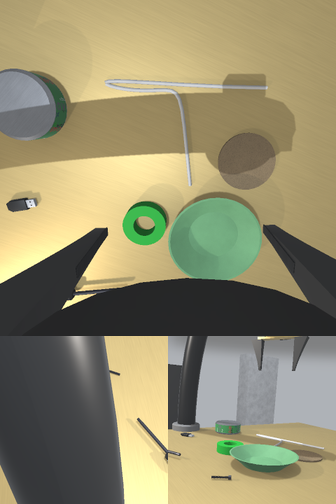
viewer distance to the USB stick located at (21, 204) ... 34 cm
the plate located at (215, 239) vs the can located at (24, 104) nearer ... The can
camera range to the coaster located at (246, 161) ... 30 cm
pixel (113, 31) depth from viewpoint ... 28 cm
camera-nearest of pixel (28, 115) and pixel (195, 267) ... Pixel (28, 115)
